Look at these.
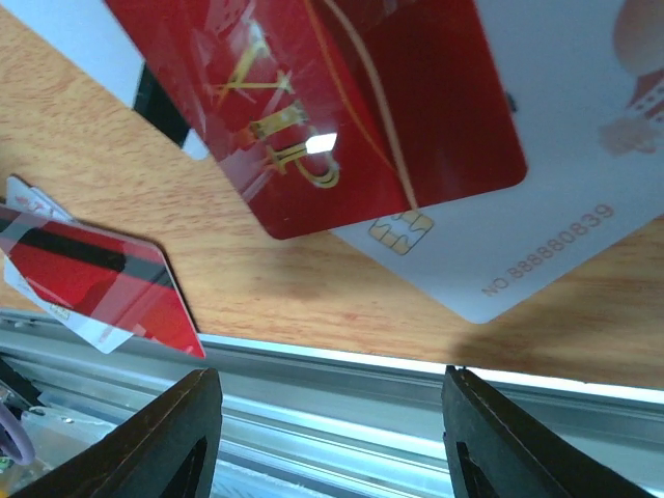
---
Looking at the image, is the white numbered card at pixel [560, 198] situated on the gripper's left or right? Right.
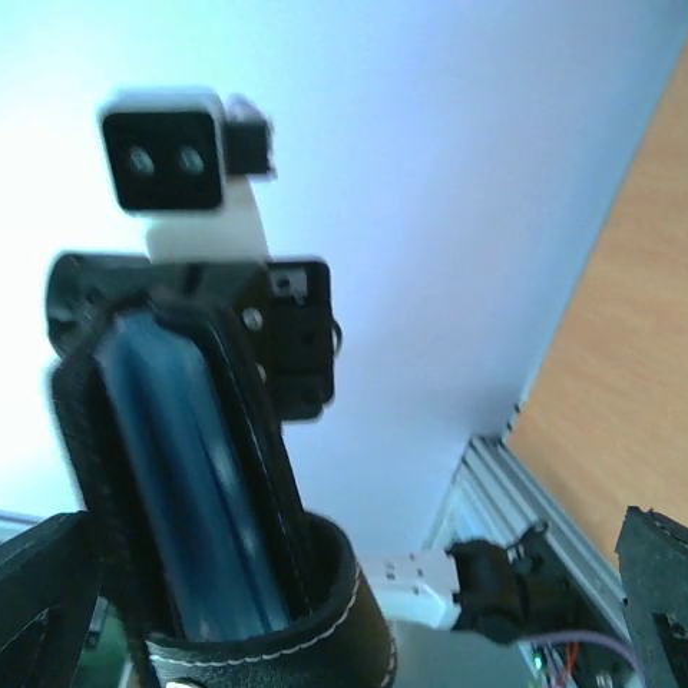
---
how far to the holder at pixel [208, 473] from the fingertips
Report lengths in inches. 1 in.
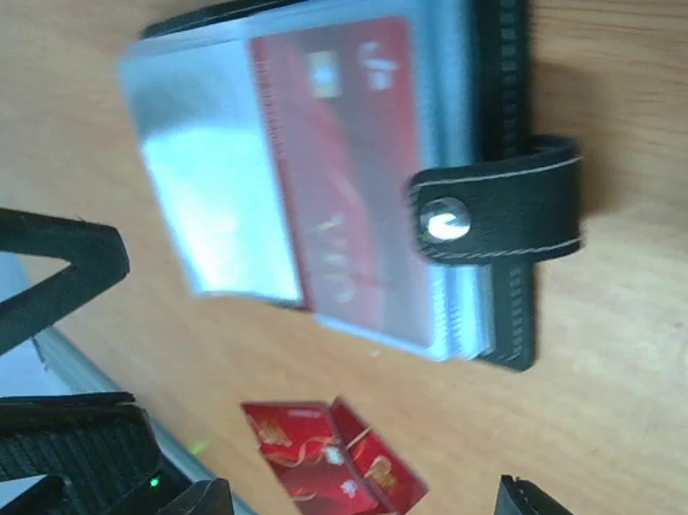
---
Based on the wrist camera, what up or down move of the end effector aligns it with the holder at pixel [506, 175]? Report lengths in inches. 2 in up.
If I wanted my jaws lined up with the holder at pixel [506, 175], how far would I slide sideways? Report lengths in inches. 1 in right.
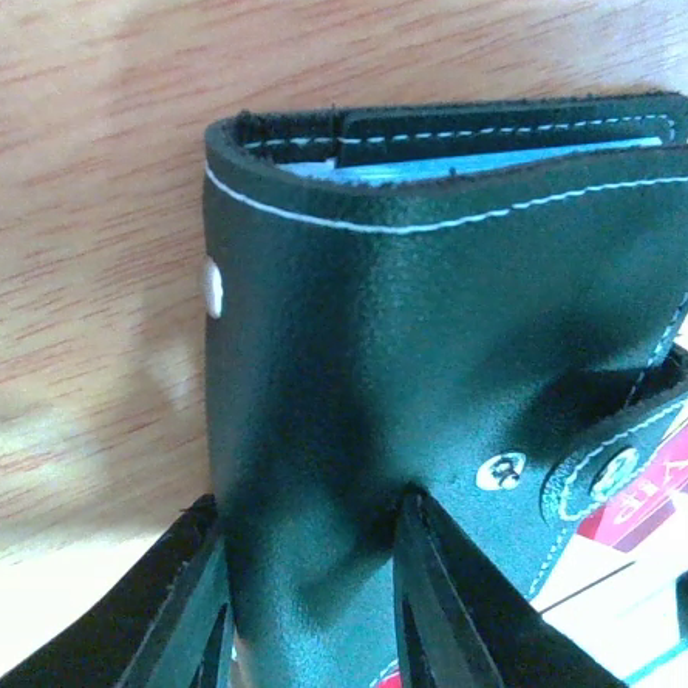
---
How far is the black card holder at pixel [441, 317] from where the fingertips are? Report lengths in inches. 2 in.
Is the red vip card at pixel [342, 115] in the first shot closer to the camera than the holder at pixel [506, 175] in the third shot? Yes.
